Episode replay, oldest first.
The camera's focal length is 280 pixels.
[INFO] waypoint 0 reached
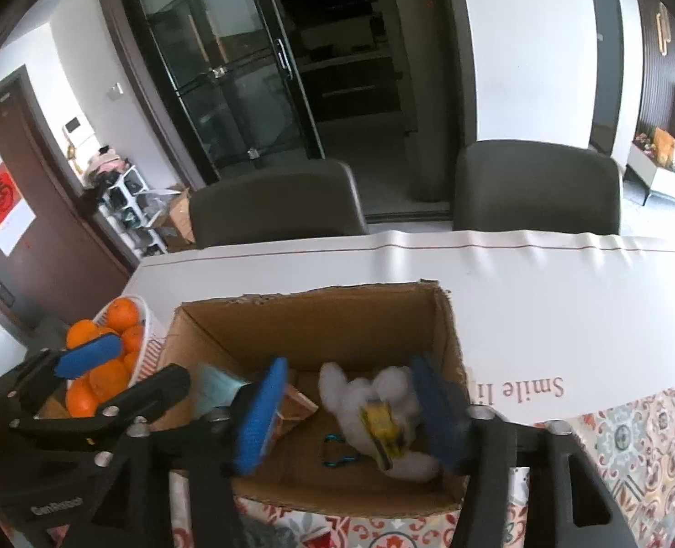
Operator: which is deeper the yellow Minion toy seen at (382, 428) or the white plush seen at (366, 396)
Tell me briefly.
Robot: The farther one is the white plush.
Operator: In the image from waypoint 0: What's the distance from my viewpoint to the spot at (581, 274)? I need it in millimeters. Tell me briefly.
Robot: Depth: 304 mm.
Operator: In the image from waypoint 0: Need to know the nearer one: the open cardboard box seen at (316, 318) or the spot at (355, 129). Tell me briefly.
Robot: Should be the open cardboard box seen at (316, 318).
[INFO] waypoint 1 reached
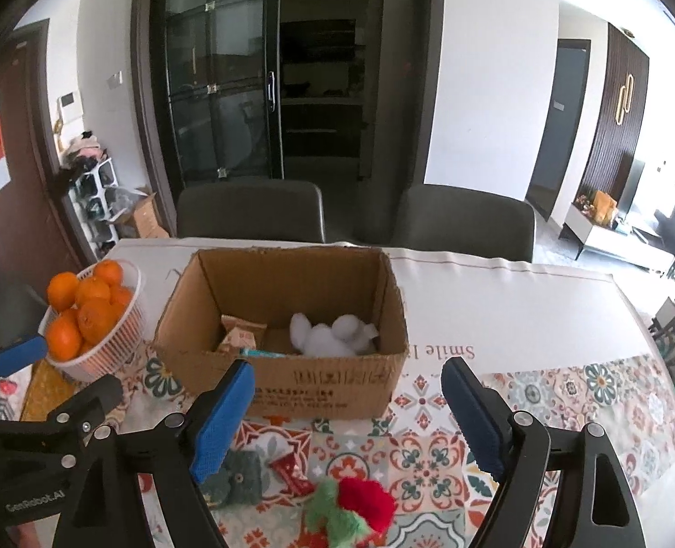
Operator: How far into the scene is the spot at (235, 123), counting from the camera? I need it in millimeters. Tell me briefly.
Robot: The spot at (235, 123) sits about 1280 mm away.
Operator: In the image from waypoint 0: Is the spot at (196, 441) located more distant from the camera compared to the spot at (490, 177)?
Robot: no
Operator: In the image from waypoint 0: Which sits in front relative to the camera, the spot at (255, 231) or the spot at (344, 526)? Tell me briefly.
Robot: The closer one is the spot at (344, 526).
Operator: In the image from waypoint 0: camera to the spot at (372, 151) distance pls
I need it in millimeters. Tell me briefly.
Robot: Looks like 2206 mm.
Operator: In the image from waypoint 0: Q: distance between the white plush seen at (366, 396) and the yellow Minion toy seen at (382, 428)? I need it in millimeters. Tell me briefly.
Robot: It comes to 37 mm.
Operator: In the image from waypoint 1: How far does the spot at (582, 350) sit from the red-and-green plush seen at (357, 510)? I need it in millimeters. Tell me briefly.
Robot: Best guess: 486 mm.
